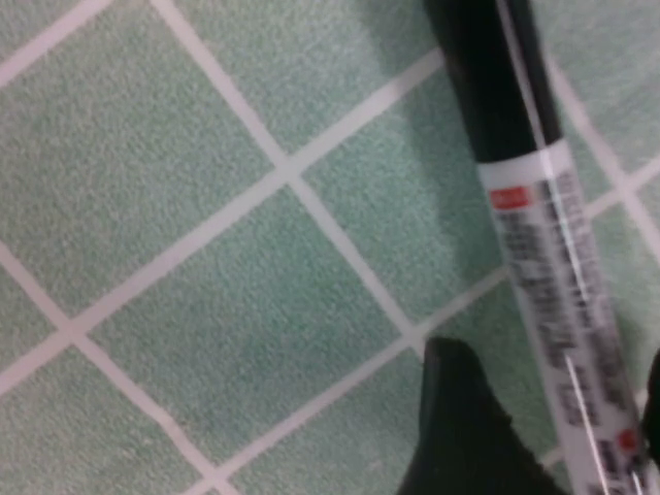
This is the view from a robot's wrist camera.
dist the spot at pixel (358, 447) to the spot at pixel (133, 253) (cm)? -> 7 centimeters
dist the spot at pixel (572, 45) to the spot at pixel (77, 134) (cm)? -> 10 centimeters
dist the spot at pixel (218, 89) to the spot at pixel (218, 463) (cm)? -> 8 centimeters
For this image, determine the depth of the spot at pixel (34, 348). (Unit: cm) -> 14 centimeters
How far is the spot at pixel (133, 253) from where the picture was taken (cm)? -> 13 centimeters
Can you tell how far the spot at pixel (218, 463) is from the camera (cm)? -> 14 centimeters
